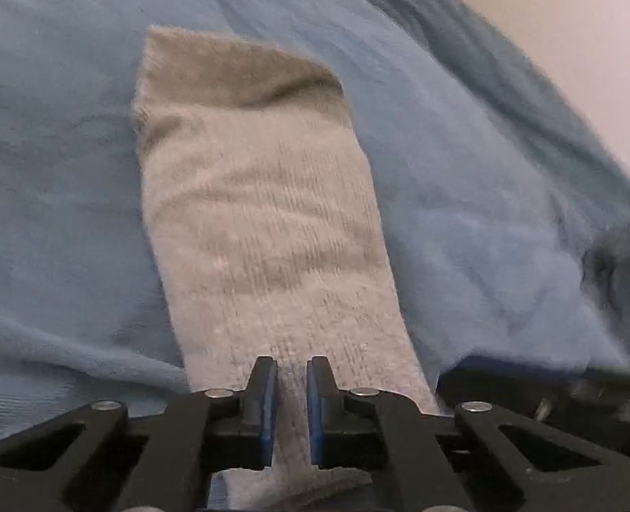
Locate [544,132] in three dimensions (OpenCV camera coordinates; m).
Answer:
(0.510, -0.270, 1.036)

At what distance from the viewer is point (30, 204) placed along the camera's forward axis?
0.787ft

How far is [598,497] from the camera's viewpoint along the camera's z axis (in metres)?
0.067

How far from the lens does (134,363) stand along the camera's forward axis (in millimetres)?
212

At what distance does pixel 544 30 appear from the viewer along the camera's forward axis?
130.9cm

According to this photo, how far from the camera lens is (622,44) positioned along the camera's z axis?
3.689 feet

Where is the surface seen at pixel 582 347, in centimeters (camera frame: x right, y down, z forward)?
(21.2, 7.3, 36.5)

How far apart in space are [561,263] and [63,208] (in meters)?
0.427

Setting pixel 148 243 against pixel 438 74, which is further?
pixel 438 74

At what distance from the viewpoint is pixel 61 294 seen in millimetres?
218

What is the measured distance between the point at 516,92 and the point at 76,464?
1203mm

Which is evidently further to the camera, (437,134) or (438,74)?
(438,74)

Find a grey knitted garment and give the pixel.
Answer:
(261, 197)

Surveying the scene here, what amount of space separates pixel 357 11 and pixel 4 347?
59.4 centimetres

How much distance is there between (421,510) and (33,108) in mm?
306

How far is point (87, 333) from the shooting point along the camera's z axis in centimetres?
21.1

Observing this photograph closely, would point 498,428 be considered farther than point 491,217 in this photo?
No

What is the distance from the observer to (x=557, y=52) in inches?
50.42
